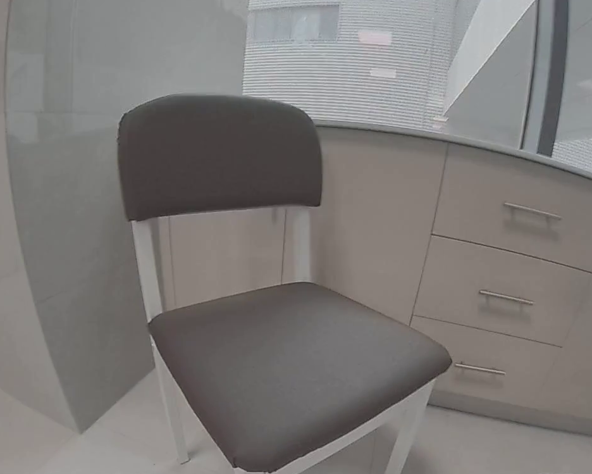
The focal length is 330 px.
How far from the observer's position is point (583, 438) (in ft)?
2.458

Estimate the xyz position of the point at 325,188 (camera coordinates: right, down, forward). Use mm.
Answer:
(74, -125, 845)

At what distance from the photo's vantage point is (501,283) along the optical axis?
752 millimetres

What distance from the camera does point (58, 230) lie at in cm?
65.2

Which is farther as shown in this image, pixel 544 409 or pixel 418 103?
pixel 418 103

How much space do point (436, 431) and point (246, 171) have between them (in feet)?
2.902

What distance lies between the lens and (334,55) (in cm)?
133.0

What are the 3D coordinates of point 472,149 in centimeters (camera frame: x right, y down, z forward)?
(40.3, -22.0, 72.0)

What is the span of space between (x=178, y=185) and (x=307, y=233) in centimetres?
31.0

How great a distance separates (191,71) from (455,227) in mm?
954

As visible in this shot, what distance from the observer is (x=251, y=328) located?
486mm

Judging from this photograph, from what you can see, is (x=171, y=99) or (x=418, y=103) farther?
(x=418, y=103)

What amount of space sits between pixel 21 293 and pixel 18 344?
19.7 cm

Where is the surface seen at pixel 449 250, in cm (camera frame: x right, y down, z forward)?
(38.2, 2.1, 78.1)

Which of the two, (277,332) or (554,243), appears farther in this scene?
(554,243)

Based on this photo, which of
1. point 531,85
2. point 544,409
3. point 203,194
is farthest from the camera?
point 531,85

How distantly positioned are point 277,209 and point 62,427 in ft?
2.855

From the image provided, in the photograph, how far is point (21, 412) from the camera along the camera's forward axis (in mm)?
713

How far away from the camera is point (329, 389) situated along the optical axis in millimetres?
352

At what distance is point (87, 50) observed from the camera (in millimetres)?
660

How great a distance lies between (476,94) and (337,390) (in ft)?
4.212

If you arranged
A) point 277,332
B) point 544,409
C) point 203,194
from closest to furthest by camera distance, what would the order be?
point 277,332, point 203,194, point 544,409

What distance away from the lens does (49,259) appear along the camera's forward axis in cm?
63.1
